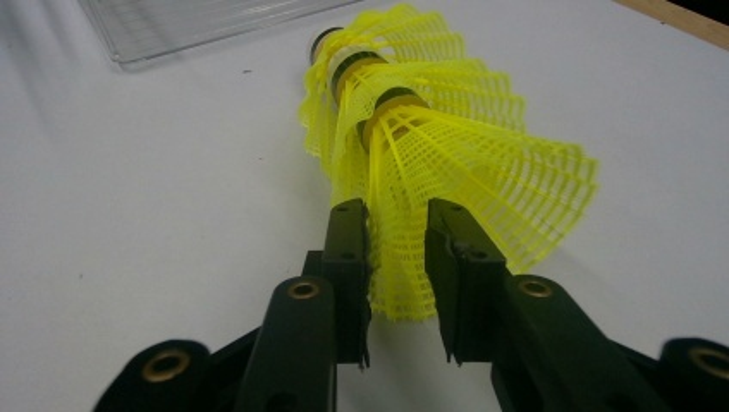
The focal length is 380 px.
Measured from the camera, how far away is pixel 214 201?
14.0 centimetres

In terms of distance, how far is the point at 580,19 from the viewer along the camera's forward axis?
24.1cm

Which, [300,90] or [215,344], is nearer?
[215,344]

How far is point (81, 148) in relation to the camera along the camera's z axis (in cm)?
15.2

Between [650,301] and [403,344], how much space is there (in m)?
0.087

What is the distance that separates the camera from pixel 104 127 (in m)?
0.160

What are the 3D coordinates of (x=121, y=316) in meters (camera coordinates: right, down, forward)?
(-0.074, 0.034, 0.113)

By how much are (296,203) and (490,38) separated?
161mm

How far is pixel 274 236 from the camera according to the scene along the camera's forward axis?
0.132 meters

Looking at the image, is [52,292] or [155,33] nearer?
[52,292]

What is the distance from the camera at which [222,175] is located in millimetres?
148

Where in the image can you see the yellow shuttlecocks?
(447, 145)

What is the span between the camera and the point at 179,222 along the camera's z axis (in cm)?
13.4

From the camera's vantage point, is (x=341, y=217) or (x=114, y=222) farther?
(x=114, y=222)

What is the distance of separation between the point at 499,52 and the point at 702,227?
0.130m

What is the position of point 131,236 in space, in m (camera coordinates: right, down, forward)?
(-0.081, 0.010, 0.129)

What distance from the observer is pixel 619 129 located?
0.178 meters

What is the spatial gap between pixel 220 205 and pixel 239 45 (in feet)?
0.354
